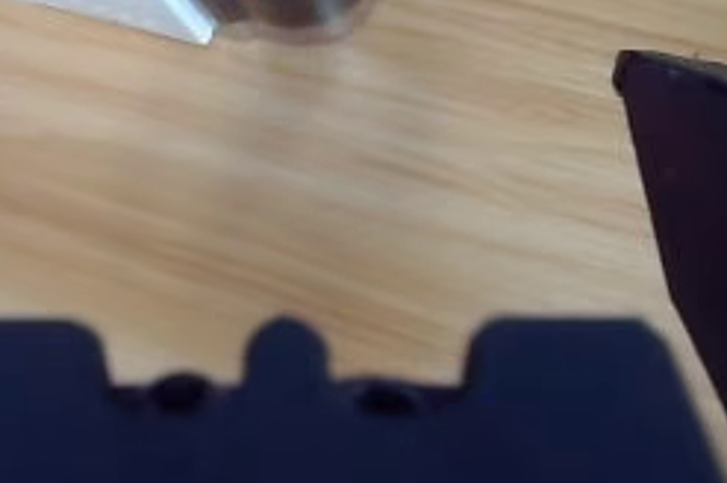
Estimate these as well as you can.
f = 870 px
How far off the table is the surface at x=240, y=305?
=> 0 cm
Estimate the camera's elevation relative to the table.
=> 36 cm
